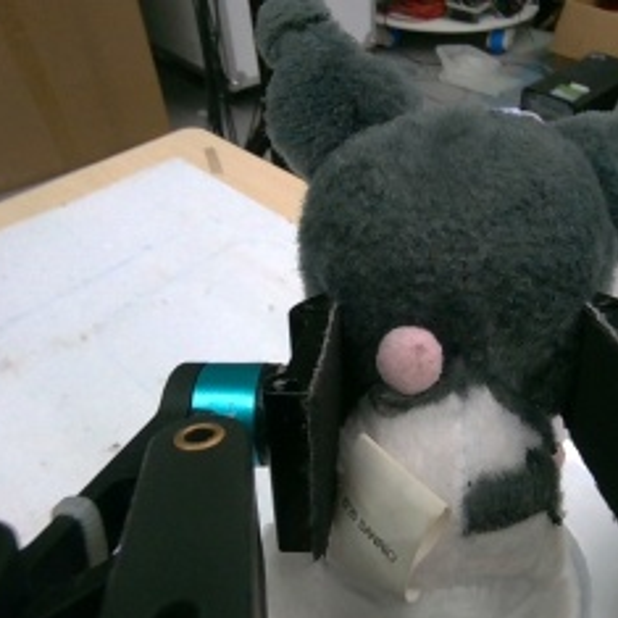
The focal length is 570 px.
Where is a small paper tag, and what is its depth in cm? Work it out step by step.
Pixel: (390, 514)
Endpoints: (336, 498), (437, 537)
Apparent span = sqrt((437 - 336)^2 + (537 - 498)^2) = 108 px
Physical span ≈ 1.6 cm
Depth = focal length * physical span / apparent span = 570 * 1.6 / 108 = 8.4 cm
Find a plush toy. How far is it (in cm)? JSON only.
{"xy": [479, 209], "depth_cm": 8.5}
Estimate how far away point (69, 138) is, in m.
1.739
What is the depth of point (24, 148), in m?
1.680
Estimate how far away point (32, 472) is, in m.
0.354
